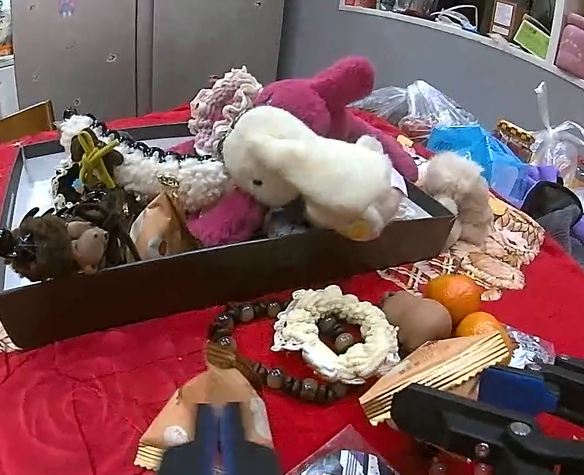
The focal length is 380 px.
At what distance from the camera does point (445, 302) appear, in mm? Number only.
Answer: 221
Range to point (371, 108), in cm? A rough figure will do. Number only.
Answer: 76
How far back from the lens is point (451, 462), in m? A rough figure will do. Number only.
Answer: 0.15
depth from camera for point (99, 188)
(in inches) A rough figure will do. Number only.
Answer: 8
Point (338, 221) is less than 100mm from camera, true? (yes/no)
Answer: No
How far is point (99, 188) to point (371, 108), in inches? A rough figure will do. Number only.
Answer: 26
